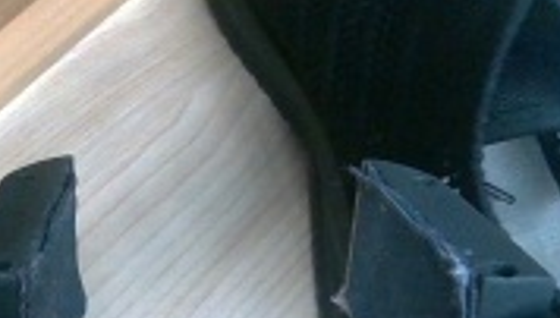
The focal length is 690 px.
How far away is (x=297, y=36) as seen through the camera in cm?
23.0

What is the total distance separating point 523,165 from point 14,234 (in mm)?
223

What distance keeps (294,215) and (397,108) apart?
0.257ft

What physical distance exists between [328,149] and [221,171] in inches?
1.82

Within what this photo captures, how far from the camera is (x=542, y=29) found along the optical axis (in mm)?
183

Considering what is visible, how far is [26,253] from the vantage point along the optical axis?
76 mm

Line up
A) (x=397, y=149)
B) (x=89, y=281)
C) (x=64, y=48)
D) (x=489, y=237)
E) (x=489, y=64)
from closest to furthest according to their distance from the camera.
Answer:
(x=489, y=237)
(x=489, y=64)
(x=397, y=149)
(x=89, y=281)
(x=64, y=48)

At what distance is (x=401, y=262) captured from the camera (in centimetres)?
9.4

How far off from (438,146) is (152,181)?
0.364 feet

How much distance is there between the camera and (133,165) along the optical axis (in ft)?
0.817

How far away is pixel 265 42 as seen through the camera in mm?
250

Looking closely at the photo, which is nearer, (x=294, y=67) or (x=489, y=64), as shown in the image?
(x=489, y=64)

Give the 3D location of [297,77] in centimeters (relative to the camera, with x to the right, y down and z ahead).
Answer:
(0.5, -2.8, 23.8)

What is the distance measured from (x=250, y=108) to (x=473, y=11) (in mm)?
111

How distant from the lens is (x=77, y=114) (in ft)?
0.820

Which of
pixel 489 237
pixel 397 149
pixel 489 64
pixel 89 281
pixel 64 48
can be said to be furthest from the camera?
pixel 64 48

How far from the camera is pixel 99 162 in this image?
0.807 feet

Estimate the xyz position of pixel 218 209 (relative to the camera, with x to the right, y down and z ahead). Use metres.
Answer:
(-0.023, 0.019, 0.251)

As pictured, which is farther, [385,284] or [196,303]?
[196,303]

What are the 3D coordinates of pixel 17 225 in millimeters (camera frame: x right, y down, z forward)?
(-34, 8, 84)

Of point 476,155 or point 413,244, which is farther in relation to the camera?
point 476,155

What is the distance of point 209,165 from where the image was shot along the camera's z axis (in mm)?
256

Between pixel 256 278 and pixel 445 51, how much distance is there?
10.7 cm
